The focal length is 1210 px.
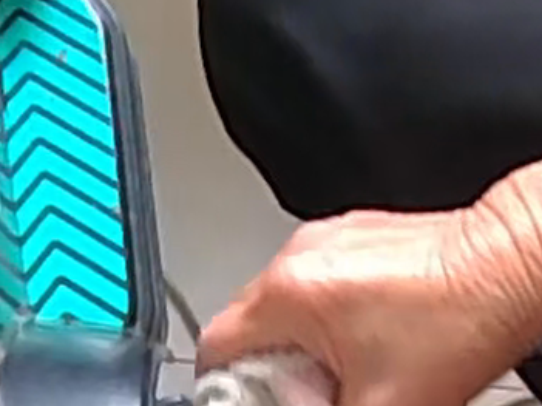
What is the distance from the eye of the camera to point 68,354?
443 millimetres

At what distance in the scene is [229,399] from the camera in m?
0.378

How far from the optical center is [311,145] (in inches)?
20.49

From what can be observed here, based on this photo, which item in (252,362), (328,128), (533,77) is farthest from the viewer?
(328,128)

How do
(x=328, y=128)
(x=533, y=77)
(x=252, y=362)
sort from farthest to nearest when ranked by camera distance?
(x=328, y=128) → (x=533, y=77) → (x=252, y=362)

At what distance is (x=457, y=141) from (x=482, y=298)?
0.392 ft

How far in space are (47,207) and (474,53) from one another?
0.590 ft

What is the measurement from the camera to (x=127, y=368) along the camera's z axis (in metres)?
0.439

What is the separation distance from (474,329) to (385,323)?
0.027 meters

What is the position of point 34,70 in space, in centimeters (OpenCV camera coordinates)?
(-9.9, -5.5, 51.5)

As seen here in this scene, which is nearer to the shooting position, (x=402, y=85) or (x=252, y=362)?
(x=252, y=362)

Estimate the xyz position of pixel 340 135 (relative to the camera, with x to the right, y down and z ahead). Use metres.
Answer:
(0.029, -0.028, 0.503)

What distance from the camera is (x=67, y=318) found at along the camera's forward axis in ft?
1.553

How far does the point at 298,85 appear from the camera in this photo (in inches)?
20.07

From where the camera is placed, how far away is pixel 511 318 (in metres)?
0.357

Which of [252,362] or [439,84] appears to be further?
[439,84]

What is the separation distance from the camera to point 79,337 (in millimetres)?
456

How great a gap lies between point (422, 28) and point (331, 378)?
0.538 feet

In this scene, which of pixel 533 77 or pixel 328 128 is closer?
pixel 533 77

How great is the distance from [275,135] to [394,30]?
0.084m

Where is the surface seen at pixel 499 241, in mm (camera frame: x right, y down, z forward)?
(70, 12, 366)

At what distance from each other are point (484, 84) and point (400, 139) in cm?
4.2

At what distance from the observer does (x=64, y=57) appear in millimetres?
519
